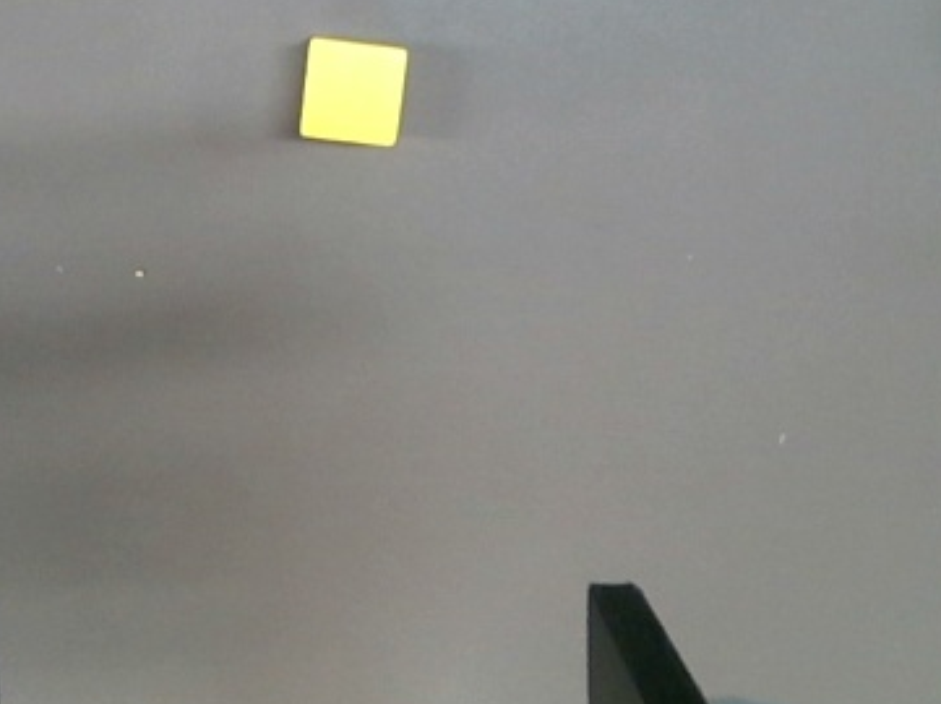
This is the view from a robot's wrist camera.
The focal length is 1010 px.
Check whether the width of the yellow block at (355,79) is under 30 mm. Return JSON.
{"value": false}
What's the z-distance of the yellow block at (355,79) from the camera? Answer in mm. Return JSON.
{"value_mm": 504}
